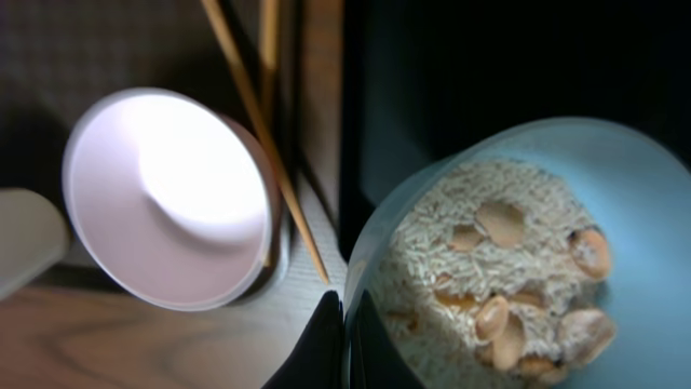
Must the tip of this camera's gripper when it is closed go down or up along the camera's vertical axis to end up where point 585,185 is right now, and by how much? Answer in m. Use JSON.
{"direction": "up", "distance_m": 0.037}

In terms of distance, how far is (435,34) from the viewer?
0.20 metres

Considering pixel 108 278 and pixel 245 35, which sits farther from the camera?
pixel 108 278

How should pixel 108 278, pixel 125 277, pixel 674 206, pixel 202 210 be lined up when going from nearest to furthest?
pixel 674 206 → pixel 125 277 → pixel 202 210 → pixel 108 278

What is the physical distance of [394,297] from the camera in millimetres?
115

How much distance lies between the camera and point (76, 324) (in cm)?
27.7

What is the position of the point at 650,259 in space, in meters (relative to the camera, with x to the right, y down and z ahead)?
(0.107, 0.023, 0.120)

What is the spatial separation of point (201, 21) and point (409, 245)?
183 millimetres

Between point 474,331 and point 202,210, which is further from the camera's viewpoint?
point 202,210

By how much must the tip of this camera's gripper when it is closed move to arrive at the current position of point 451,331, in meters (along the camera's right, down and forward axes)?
(0.038, 0.012, 0.024)

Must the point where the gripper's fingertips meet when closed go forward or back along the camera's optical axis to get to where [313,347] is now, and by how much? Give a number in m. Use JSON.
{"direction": "back", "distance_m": 0.026}

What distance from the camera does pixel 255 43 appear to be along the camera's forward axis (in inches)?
8.10

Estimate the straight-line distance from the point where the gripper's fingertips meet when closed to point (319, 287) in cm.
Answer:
15.5

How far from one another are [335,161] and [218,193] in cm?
8.0

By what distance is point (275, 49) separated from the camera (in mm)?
204

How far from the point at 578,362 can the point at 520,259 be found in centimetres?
4.4

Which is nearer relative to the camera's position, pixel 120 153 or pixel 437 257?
pixel 437 257

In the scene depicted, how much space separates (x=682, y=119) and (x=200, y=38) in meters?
0.28

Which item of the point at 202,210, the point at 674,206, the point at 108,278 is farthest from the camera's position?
the point at 108,278

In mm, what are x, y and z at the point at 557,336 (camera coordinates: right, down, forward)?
(78, 52, 125)

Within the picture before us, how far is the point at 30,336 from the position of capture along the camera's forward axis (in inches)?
11.17

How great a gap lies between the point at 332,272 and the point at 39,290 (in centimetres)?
23.3

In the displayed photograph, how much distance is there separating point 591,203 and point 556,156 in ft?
0.08

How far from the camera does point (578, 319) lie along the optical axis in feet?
0.41

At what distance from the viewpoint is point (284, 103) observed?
0.698ft

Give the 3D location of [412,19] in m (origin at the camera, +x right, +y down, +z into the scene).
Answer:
(0.040, -0.097, 0.196)

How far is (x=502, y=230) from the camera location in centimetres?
12.2
